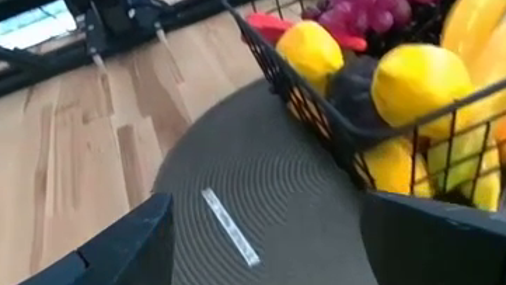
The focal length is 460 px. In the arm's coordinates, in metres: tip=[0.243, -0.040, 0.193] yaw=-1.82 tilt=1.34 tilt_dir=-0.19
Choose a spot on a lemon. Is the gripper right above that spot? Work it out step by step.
Lemon: at (309, 48)
Where the gripper would land: below the picture
Offset right in the picture ≈ 0.031 m
Offset up in the picture ≈ 0.244 m
Picture right, in the arm's axes = (cos(yaw), sin(yaw)) = (cos(-1.82), sin(-1.82)) = (-0.247, -0.969)
Picture up, in the arm's axes = (-sin(yaw), cos(yaw)) = (0.969, -0.247)
Move = offset right × picture right + offset up × picture up = 0.031 × (-0.247, -0.969) + 0.244 × (0.969, -0.247) = (0.229, -0.090) m
Goal = tip + move = (0.243, -0.040) + (0.229, -0.090) = (0.472, -0.130) m
Length of the move = √(0.229² + (-0.090)²) = 0.246 m
Lined up (within 0.02 m)? 0.246 ≥ 0.02, so no
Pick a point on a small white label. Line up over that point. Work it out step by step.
Small white label: at (215, 205)
Where the gripper would land: below the picture
Offset right in the picture ≈ -0.078 m
Offset up in the picture ≈ 0.222 m
Picture right, in the arm's axes = (cos(yaw), sin(yaw)) = (cos(-1.82), sin(-1.82)) = (-0.247, -0.969)
Picture up, in the arm's axes = (-sin(yaw), cos(yaw)) = (0.969, -0.247)
Move = offset right × picture right + offset up × picture up = -0.078 × (-0.247, -0.969) + 0.222 × (0.969, -0.247) = (0.234, 0.021) m
Goal = tip + move = (0.243, -0.040) + (0.234, 0.021) = (0.477, -0.019) m
Length of the move = √(0.234² + 0.021²) = 0.235 m
Lined up before the move (within 0.02 m)? 0.235 ≥ 0.02, so no
